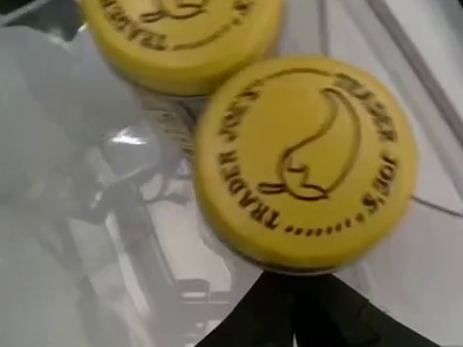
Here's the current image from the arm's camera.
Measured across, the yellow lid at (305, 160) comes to 45 mm.
